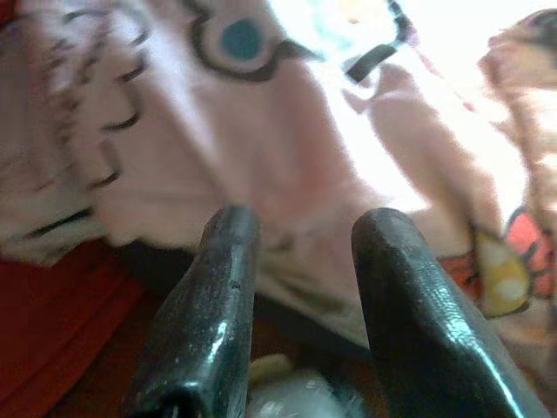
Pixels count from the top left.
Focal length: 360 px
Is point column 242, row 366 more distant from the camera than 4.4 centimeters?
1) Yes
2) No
1)

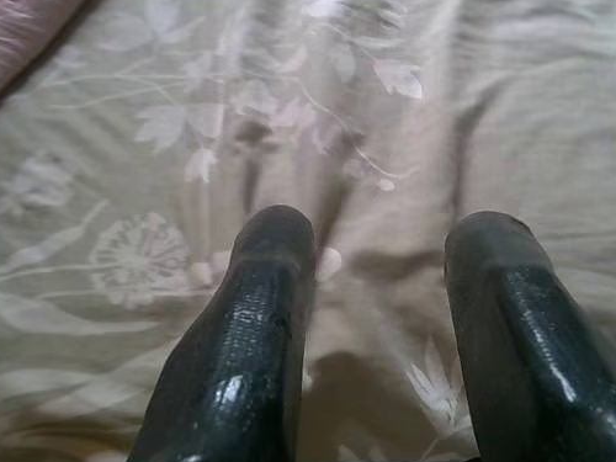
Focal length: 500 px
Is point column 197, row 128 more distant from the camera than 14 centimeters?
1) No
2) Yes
2)

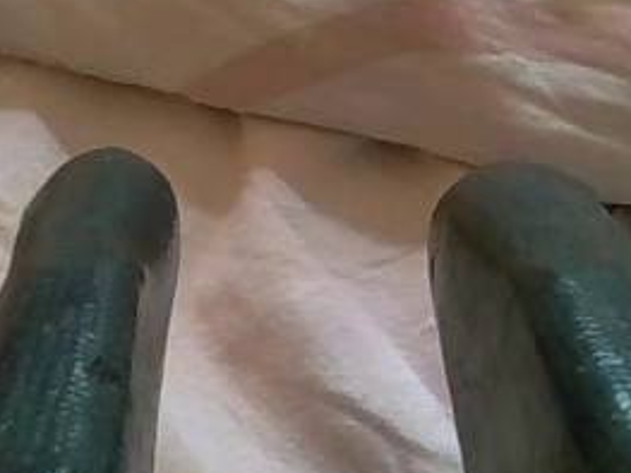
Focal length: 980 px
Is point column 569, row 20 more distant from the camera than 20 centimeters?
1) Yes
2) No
2)

